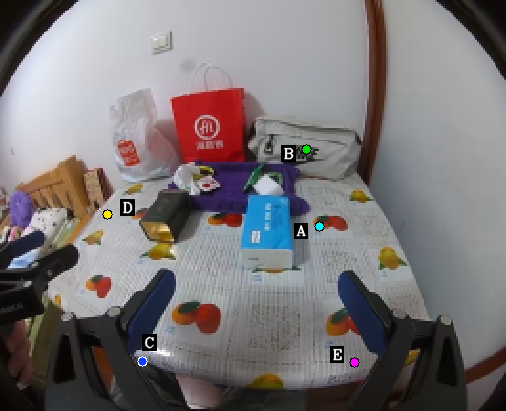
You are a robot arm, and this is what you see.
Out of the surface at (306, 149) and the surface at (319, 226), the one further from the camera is the surface at (306, 149).
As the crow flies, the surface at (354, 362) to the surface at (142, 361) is 0.335 m.
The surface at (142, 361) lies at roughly 0.211 m from the camera.
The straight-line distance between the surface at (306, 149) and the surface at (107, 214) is 0.670 m.
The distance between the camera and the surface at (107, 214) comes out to 0.491 m.
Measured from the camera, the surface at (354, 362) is 0.198 m away.
